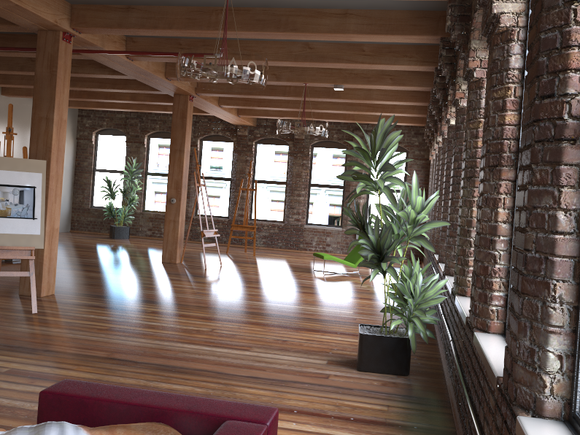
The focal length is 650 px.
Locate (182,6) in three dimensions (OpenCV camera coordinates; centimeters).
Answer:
(-120, -234, 710)

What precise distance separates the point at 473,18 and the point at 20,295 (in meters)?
5.77

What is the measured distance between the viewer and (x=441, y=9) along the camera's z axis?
21.5 feet

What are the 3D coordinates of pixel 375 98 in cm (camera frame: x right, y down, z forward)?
(147, -204, 1108)

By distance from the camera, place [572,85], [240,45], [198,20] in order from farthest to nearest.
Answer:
[240,45] → [198,20] → [572,85]

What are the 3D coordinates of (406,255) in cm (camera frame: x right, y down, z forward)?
(285, 93, 1581)

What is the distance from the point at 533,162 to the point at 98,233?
1613 cm

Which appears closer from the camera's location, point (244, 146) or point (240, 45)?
point (240, 45)

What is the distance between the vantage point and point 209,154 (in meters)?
16.9

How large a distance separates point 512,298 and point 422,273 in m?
3.13

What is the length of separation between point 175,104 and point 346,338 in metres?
6.73

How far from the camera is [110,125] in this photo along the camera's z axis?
1712 cm

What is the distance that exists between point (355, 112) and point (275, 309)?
19.6 feet

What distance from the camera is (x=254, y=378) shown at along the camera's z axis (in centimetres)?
485

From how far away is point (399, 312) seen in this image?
5.14m

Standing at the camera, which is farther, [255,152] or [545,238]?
[255,152]

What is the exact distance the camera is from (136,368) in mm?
4866

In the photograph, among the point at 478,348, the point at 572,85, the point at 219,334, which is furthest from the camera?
the point at 219,334

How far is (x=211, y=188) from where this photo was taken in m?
16.8

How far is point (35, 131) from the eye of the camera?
7.44 metres

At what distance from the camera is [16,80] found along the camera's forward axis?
1232cm

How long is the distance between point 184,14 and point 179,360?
12.8 feet

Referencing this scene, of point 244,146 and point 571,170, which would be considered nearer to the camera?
point 571,170
